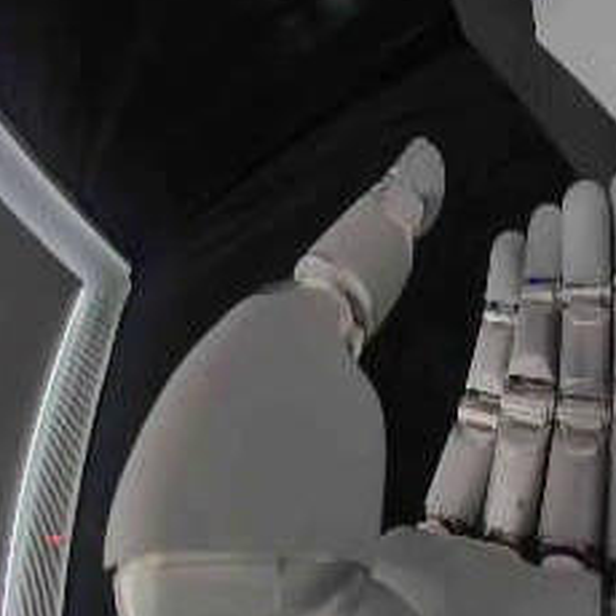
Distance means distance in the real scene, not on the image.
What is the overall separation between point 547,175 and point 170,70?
1294mm

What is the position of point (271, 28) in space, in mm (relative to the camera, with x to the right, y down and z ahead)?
(-162, -767, 1163)

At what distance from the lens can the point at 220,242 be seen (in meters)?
1.59

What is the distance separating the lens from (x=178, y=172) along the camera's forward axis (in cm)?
160.5

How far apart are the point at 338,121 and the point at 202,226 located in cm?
75.1

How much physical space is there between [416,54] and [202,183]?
102.1cm

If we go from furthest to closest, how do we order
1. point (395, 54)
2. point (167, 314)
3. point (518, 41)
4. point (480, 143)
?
point (167, 314), point (395, 54), point (480, 143), point (518, 41)

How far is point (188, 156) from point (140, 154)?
0.708ft

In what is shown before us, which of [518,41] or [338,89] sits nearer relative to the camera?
[518,41]

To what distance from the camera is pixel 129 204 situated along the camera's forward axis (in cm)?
171.6

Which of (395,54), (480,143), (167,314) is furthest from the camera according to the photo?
(167,314)

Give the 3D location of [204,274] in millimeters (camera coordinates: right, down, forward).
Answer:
(-435, -112, 1550)

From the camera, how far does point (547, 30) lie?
0.27m

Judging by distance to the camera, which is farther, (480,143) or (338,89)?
(338,89)

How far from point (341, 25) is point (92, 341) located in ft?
5.21

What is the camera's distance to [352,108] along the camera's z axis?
143.5cm

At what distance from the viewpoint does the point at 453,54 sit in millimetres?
1237

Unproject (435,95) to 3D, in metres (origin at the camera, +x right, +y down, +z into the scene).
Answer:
(0.438, -0.637, 1.218)

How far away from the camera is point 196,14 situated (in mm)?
1103

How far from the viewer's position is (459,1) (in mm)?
545

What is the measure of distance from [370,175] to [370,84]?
14.54 inches

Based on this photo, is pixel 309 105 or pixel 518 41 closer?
pixel 518 41

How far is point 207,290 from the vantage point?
4.879ft
